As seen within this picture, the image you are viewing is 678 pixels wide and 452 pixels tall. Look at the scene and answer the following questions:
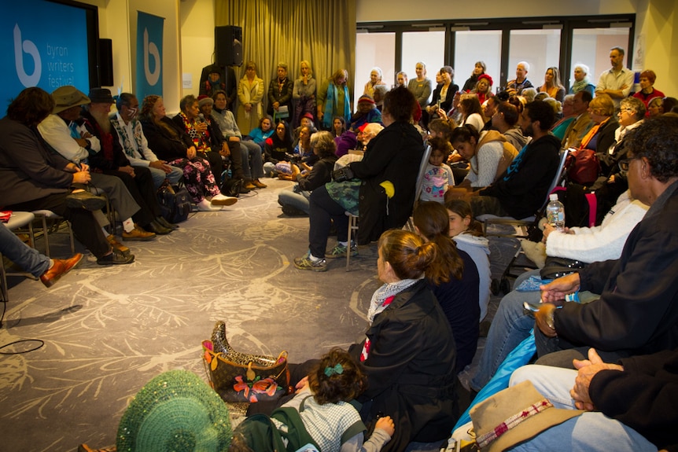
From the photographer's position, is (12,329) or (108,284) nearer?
(12,329)

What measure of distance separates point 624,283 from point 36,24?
5.88 m

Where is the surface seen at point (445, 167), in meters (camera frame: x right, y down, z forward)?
(0.83, -0.45, 5.01)

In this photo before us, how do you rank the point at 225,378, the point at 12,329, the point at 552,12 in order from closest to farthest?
the point at 225,378 → the point at 12,329 → the point at 552,12

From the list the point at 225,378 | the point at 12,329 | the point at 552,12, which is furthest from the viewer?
the point at 552,12

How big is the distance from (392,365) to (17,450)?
144 centimetres

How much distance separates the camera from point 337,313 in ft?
12.6

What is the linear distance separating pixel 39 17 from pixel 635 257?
5.91m

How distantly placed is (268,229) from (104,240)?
5.24 feet

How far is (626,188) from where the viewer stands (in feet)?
13.5

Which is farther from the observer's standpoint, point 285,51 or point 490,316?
point 285,51

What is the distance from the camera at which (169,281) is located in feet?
14.2

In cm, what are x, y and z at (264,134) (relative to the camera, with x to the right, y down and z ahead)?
(-115, -141, 991)

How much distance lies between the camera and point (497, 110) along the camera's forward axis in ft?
18.4

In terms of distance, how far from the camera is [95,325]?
3590mm

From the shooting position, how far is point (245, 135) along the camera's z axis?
11.0 m

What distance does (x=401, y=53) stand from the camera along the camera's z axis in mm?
11219

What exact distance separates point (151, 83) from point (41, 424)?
234 inches

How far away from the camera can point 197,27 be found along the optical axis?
11.0 m

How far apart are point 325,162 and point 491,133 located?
1317mm

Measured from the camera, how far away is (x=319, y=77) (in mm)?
11234

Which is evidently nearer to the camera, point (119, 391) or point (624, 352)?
point (624, 352)

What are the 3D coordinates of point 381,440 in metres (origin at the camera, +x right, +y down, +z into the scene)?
(0.15, 0.73, 2.18)
